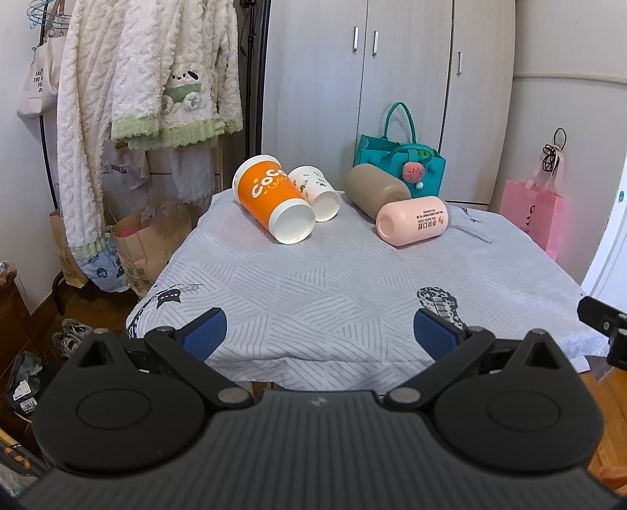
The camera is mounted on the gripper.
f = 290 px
the pink bottle-like cup @ (413, 219)-the teal felt bag @ (400, 161) closer to camera ... pink bottle-like cup
camera range to the orange paper cup @ (269, 195) (meters) ... 0.363
straight-line distance the orange paper cup @ (269, 195) to the tan cup @ (374, 191) (meters) ... 0.155
measured distance the teal felt bag @ (400, 161) to the small white printed cup @ (318, 192) (meters) ... 0.548
distance camera to the small white printed cup @ (318, 192) (meters) ... 0.416
distance the pink bottle-like cup @ (413, 219) to the cloth-covered table @ (333, 283) (meters) ... 0.144
dist the spot at (489, 42) to the spot at (285, 188) (meters) ... 1.165
